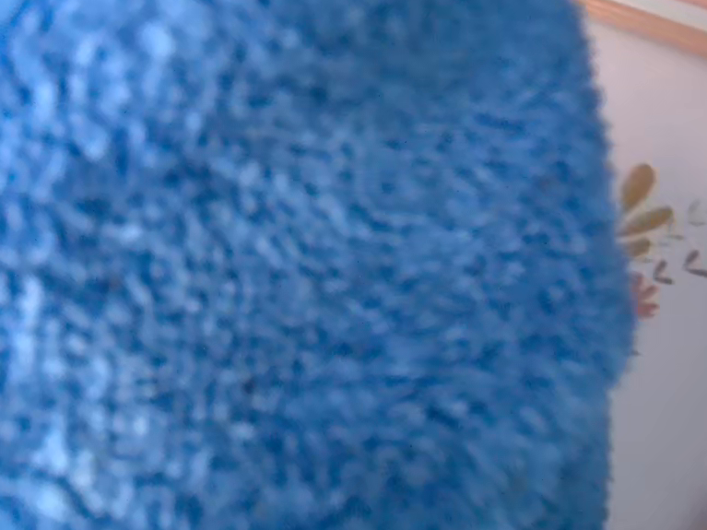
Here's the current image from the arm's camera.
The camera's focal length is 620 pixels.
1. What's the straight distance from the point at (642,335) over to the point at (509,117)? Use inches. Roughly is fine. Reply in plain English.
Estimated: 6 in.
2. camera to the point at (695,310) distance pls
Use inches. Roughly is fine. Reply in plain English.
8 in, roughly.
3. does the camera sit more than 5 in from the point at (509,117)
No.
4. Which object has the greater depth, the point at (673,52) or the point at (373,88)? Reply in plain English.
Farther: the point at (673,52)
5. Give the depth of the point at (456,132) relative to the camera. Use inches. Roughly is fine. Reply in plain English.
It's 2 in away.
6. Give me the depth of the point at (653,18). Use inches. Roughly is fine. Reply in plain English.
Close to 9 in.
